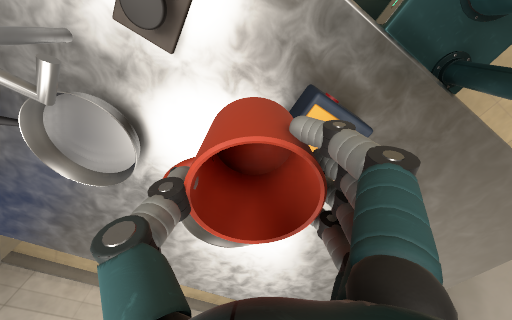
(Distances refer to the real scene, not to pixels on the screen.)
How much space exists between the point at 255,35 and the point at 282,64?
0.244ft

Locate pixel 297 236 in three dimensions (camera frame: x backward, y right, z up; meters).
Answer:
(-0.703, 0.144, -0.266)

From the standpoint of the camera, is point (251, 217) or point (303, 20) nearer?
point (251, 217)

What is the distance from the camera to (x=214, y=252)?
0.750 m

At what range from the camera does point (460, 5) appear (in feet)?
1.433

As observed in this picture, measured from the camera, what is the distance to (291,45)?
0.392m

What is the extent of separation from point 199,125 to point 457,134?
2.064ft

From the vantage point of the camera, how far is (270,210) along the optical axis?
0.565 feet

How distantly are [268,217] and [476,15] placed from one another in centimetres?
66.1

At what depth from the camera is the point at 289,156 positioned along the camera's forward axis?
0.203m

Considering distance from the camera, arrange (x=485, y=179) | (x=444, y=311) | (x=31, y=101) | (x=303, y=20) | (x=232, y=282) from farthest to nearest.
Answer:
(x=232, y=282)
(x=485, y=179)
(x=31, y=101)
(x=303, y=20)
(x=444, y=311)

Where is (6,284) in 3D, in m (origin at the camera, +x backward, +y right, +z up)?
(-2.047, -2.526, -1.260)

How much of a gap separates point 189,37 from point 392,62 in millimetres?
405

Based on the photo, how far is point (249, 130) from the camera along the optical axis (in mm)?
111

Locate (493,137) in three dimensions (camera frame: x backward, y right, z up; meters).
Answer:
(-0.501, 0.588, 0.056)

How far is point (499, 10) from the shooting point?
1.313ft

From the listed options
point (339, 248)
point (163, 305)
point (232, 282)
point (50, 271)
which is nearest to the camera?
point (163, 305)

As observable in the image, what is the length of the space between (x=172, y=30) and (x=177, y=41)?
19 mm

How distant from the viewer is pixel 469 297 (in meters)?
2.002

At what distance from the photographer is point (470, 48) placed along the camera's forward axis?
1.577 feet

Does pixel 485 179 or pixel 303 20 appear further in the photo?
pixel 485 179

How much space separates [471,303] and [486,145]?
255.1 cm

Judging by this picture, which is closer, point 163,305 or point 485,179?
point 163,305
